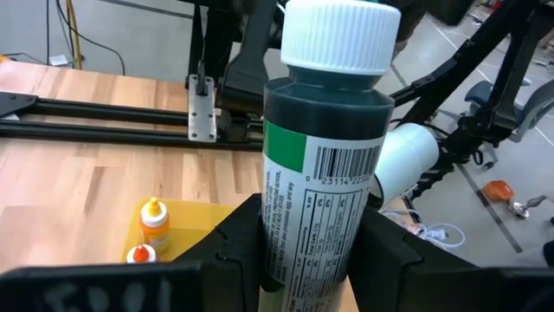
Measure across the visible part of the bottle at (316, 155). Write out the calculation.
Physical span ≈ 2.8 cm
Edge pixels: (263, 152), (376, 160)
Span in pixels = √((376 − 263)² + (160 − 152)²) = 113 px
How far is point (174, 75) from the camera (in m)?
1.87
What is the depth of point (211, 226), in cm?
42.8
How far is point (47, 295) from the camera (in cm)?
3.6
